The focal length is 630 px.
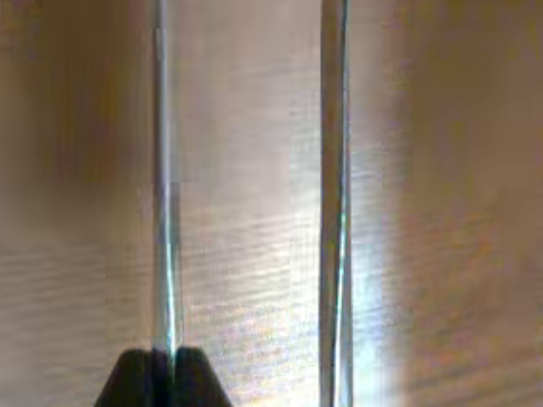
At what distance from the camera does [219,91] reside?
0.379ft

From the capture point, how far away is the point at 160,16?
0.351ft

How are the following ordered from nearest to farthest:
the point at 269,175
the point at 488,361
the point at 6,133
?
the point at 6,133, the point at 269,175, the point at 488,361

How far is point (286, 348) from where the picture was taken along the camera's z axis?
138mm

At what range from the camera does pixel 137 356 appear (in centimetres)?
8.9

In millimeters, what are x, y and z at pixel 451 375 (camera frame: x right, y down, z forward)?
(41, 40, 157)

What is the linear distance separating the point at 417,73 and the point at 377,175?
2.2 cm

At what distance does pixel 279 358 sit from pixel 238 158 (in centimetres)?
4.6

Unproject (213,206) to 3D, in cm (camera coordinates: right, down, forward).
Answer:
(-1.2, 0.1, 12.2)

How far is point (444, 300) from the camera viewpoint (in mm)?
149

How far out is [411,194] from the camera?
137mm

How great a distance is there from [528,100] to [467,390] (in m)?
0.07

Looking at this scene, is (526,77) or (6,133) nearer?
(6,133)

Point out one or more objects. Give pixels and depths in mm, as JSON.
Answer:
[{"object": "long steel utensil", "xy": [336, 102], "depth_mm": 125}]

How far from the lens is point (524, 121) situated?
141 millimetres

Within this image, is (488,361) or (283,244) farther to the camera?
(488,361)

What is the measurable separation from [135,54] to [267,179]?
36 millimetres

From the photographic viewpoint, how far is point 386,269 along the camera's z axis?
14.1 centimetres
